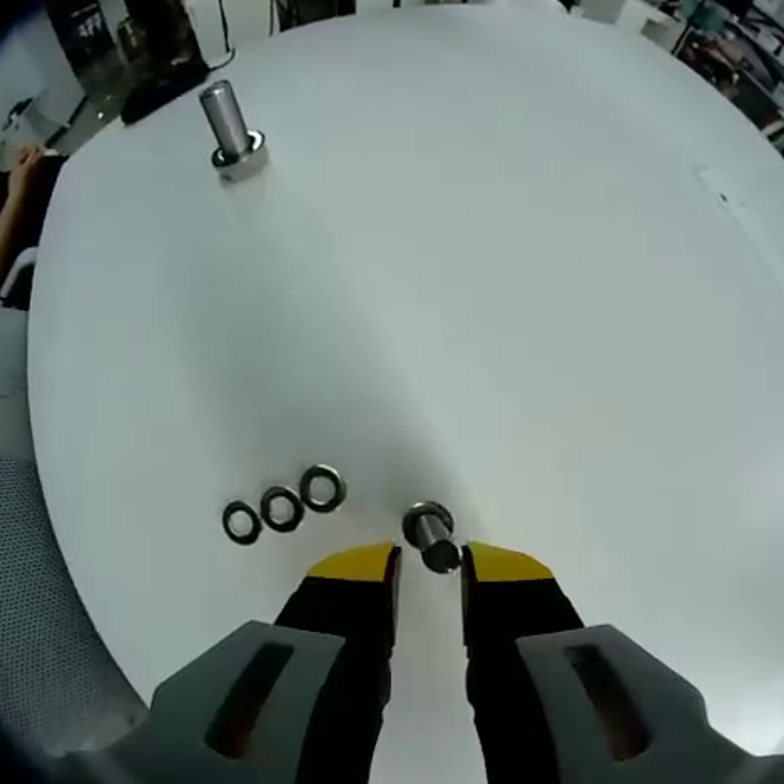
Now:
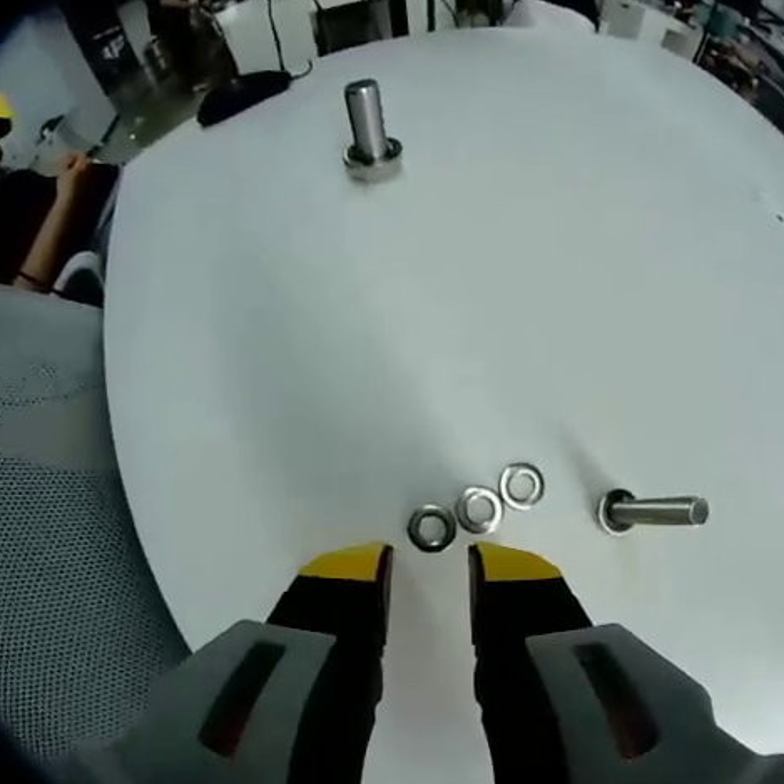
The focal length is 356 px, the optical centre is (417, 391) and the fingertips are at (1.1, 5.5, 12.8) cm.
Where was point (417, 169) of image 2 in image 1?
[283, 163]
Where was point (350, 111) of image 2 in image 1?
[208, 113]
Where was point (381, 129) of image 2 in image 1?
[242, 128]
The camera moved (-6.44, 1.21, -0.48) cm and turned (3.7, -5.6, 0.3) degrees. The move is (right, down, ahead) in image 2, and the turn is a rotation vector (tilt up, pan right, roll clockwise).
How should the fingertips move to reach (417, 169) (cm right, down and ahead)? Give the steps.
Same point in image 1: (283, 163)
Lens distortion: too large to triangulate
Estimated depth ~ 19.5 cm
Right of the camera ~ 0.0 cm
Down from the camera ~ -14.2 cm
From the fingertips = (right, down, depth) - fingertips = (0.0, -14.2, 19.5) - (1.1, 5.5, 12.8) = (-1.1, -19.7, 6.7) cm
Between the fingers? no
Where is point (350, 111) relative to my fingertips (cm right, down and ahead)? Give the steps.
Same point in image 1: (208, 113)
Lens distortion: too large to triangulate
Estimated depth ~ 14.7 cm
Right of the camera ~ -3.7 cm
Down from the camera ~ -15.4 cm
From the fingertips = (right, down, depth) - fingertips = (-3.7, -15.4, 14.7) - (1.1, 5.5, 12.8) = (-4.8, -20.9, 1.9) cm
Between the fingers? no
